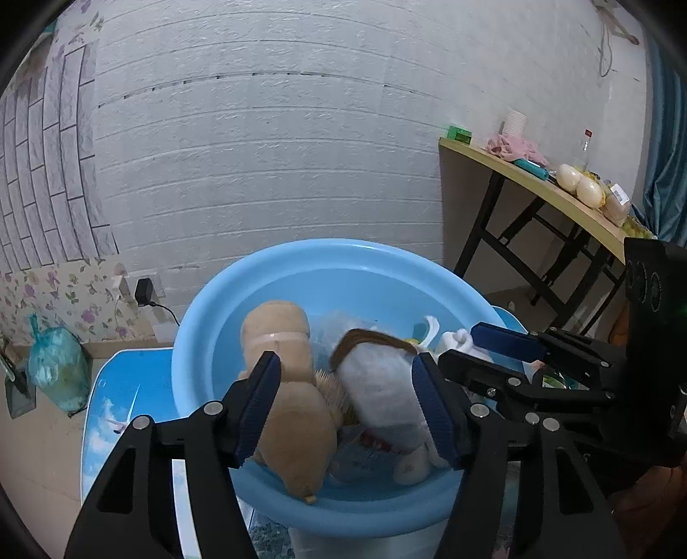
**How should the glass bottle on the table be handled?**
Grip it gently and keep upright.

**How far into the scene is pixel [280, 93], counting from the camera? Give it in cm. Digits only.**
44

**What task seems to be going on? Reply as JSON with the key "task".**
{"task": "picking up or placing soft toys in a basin"}

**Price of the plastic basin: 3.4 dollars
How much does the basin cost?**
The basin costs 3.4 dollars.

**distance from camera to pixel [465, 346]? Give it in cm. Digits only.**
18

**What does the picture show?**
Black grippers reach toward a round blue basin holding soft toys, in a room with a white brick-pattern wall and a wooden-topped table.

